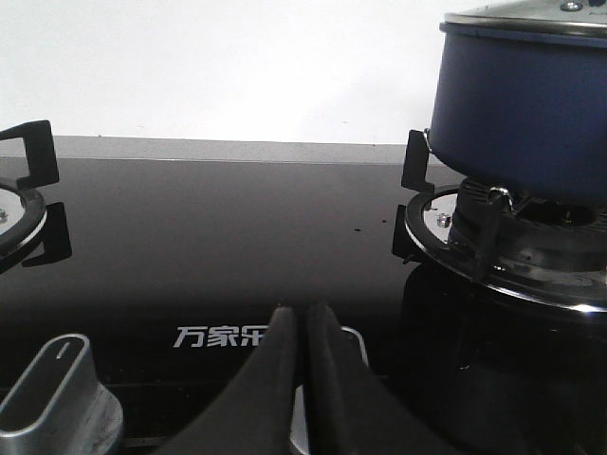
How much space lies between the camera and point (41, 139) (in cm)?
35.2

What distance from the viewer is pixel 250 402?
7.3 centimetres

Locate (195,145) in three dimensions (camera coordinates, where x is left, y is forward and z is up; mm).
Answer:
(123, 533, 72)

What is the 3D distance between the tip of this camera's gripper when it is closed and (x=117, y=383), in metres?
0.13

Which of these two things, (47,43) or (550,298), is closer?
(550,298)

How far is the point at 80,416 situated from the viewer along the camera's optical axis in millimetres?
161

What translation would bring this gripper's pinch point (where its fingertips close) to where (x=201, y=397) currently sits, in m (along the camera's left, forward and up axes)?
(0.043, 0.085, -0.048)

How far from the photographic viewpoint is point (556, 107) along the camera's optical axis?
0.24m

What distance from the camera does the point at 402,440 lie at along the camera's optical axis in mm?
64

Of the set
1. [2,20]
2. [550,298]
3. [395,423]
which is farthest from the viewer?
[2,20]

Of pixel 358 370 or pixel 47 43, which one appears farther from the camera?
pixel 47 43

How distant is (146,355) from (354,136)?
16.26 inches

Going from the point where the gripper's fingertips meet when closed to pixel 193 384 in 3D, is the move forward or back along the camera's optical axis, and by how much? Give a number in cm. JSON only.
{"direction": "forward", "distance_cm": 9.1}

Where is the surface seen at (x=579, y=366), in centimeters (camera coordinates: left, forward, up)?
(-13.4, 23.1, -7.7)

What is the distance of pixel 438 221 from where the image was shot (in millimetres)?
348

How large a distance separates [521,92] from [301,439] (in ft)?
0.66

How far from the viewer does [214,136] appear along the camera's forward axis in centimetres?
56.0

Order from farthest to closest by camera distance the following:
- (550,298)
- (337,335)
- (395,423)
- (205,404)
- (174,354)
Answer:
(550,298) → (174,354) → (205,404) → (337,335) → (395,423)

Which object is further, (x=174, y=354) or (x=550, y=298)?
(x=550, y=298)

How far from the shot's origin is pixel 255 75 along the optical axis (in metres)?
0.53

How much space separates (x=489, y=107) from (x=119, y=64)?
1.335ft

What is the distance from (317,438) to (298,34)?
49.5 cm

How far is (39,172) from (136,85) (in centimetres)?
20.0

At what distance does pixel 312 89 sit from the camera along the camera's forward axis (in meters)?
0.55

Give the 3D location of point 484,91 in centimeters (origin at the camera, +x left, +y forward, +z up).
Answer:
(-10.2, 26.5, 6.6)

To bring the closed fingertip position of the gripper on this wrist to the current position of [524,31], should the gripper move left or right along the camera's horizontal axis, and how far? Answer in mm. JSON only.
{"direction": "right", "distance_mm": 111}

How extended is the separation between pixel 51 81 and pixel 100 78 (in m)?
0.05
